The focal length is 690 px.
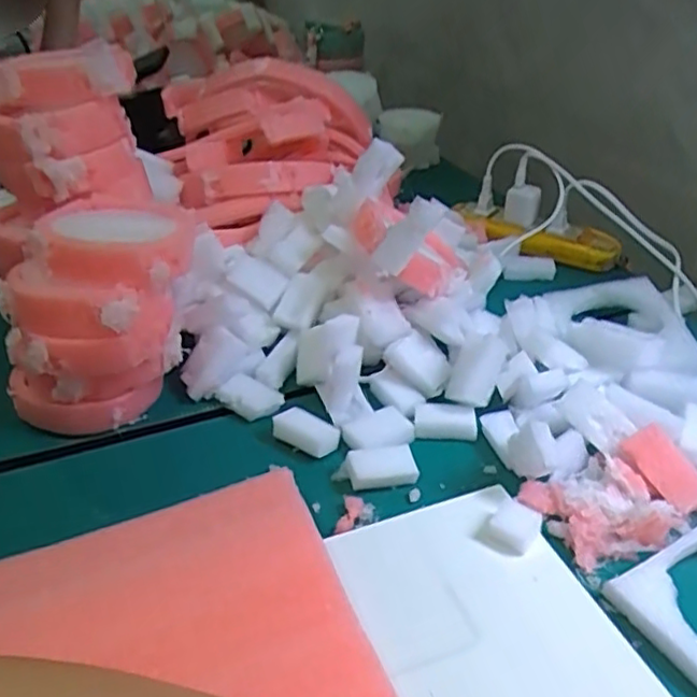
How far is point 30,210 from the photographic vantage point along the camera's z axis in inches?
20.51

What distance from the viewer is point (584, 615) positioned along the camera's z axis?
1.163 feet

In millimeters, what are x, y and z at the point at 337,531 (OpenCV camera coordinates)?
(-7, 108, 406)

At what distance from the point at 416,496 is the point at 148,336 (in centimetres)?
20.3

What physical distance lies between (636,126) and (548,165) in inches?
10.02

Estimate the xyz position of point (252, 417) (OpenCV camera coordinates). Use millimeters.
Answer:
(-70, 51, 504)

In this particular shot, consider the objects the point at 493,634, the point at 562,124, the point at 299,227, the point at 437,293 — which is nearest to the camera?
the point at 493,634

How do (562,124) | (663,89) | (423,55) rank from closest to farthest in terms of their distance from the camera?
1. (663,89)
2. (562,124)
3. (423,55)

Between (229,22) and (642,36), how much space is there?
2.311ft

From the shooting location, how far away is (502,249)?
2.194 ft

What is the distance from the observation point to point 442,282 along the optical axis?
1.754ft

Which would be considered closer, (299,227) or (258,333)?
(258,333)

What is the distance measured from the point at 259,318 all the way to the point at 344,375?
95mm

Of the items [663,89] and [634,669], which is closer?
[634,669]

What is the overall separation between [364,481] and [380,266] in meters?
0.16

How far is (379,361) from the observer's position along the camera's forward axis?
1.805ft

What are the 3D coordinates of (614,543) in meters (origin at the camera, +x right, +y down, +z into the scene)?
(0.152, 0.112, 0.396)

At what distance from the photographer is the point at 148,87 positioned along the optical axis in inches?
36.03

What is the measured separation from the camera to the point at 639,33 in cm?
81.2

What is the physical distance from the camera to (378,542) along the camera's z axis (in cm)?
40.2

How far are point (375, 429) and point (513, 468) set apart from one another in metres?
0.10

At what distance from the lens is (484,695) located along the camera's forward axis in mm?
331

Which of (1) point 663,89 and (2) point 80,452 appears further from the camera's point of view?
(1) point 663,89
